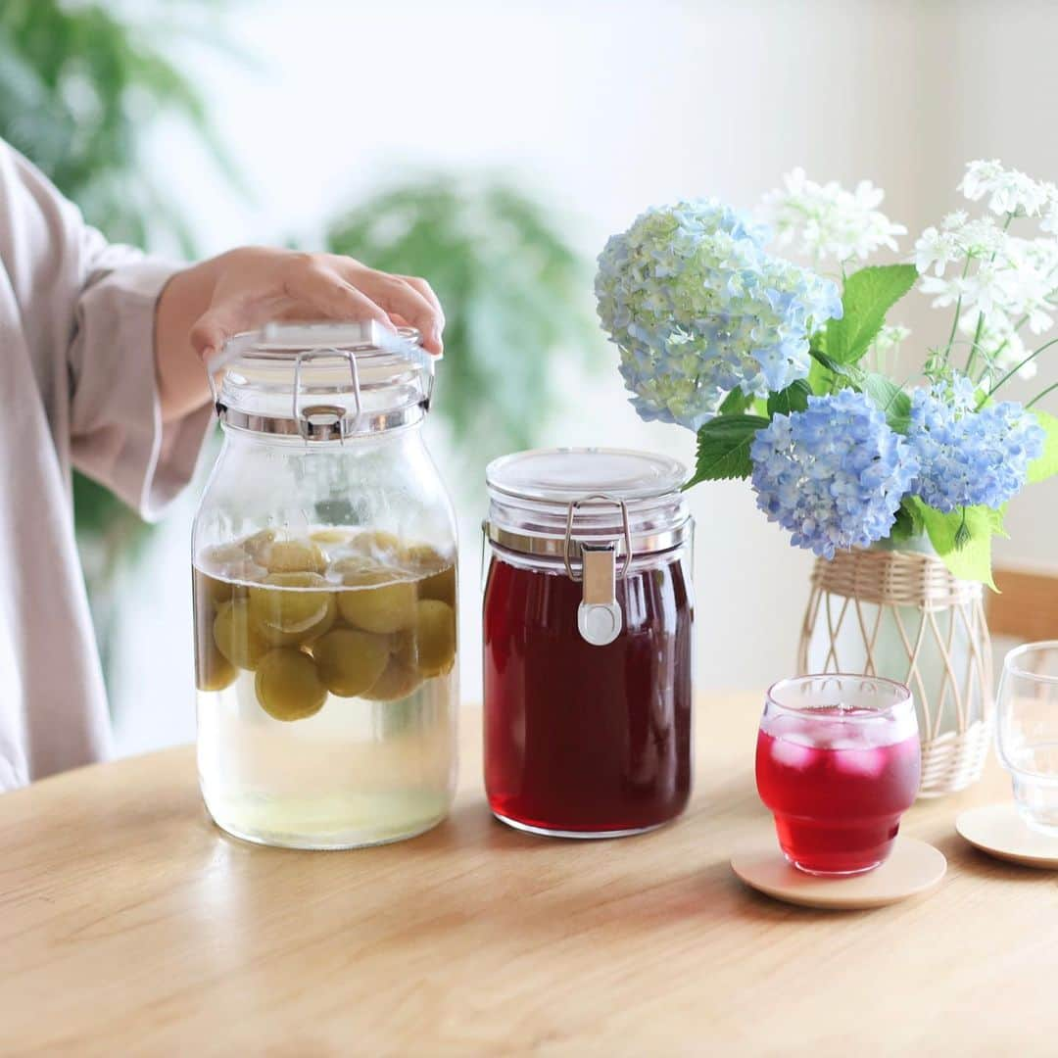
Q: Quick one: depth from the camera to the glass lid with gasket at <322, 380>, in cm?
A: About 111.9 cm.
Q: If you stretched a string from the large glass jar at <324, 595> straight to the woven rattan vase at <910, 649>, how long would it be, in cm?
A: My estimate is 30.9 cm.
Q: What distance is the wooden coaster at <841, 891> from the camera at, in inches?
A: Roughly 42.3 in.
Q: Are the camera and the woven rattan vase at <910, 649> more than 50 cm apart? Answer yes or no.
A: yes
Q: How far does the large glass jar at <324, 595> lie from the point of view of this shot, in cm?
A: Its depth is about 110.4 cm.
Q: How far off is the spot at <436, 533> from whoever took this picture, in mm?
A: Roughly 1153 mm from the viewpoint.
